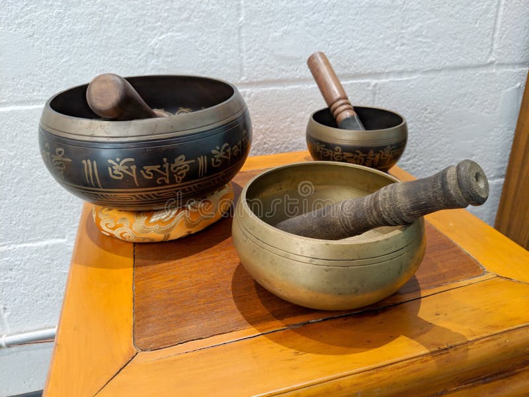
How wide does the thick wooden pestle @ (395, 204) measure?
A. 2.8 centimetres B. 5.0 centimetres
A. 2.8 centimetres

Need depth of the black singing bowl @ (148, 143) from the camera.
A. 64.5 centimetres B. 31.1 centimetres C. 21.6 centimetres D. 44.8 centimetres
D. 44.8 centimetres

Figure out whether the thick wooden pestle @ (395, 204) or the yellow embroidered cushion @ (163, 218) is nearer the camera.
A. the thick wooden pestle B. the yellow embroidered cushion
A. the thick wooden pestle

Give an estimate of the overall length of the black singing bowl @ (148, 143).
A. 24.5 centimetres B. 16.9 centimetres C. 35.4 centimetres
B. 16.9 centimetres

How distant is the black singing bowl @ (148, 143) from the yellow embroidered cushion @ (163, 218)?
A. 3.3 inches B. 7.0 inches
A. 3.3 inches

